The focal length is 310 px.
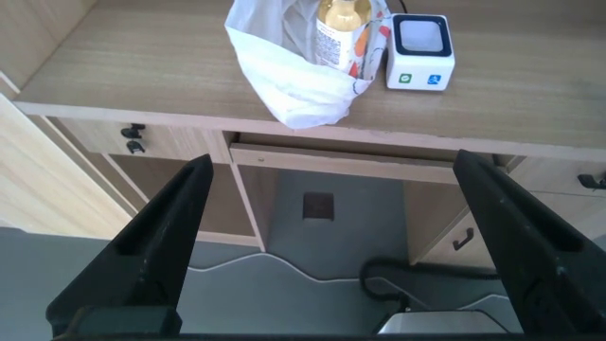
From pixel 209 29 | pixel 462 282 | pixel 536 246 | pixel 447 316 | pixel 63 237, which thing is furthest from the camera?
pixel 63 237

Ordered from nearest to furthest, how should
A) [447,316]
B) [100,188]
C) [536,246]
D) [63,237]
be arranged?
[536,246]
[100,188]
[447,316]
[63,237]

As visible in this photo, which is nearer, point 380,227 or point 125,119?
point 125,119

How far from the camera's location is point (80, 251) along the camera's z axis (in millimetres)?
1084

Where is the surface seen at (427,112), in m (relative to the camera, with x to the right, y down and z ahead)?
(0.196, -0.099, 0.473)

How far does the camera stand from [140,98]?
18.99 inches

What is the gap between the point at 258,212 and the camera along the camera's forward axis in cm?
88.1

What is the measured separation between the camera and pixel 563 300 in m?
0.07

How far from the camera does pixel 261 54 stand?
39.7 centimetres

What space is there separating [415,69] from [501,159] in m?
0.21

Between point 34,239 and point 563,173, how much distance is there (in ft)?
5.02

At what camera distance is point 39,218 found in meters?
0.94

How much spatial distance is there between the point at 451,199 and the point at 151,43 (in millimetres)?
732

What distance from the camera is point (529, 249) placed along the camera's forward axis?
84 mm

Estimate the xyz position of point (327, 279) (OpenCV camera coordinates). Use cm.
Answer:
(9.0, 33.9, 102.2)

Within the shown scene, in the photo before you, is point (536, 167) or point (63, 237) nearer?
point (536, 167)

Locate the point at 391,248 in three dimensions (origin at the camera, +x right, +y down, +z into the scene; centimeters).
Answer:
(31.8, 25.0, 107.6)

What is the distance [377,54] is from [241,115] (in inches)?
8.57

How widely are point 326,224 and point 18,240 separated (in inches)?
43.27

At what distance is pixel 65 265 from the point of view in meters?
1.06

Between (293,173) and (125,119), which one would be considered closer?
(125,119)

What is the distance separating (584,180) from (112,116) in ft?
2.53

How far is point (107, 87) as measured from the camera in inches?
19.48
